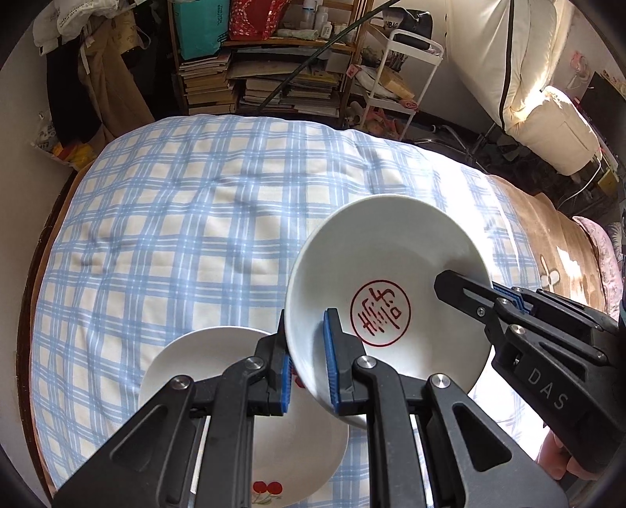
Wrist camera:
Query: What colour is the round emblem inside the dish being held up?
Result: Red
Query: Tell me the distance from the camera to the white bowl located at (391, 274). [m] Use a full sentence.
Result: Measured from the camera, the white bowl located at (391, 274) is 0.144 m away.
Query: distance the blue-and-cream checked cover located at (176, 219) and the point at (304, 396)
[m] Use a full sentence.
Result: The Euclidean distance from the blue-and-cream checked cover located at (176, 219) to the point at (304, 396) measures 0.238 m.
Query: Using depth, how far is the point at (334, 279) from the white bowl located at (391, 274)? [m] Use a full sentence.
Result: The point at (334, 279) and the white bowl located at (391, 274) are 0.039 m apart.
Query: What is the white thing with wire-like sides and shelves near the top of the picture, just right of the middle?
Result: A white shelf rack
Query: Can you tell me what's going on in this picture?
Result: Black gripper jaws are holding a white bowl with a red emblem over another white dish on a table with a checked cloth, with a cluttered room behind.
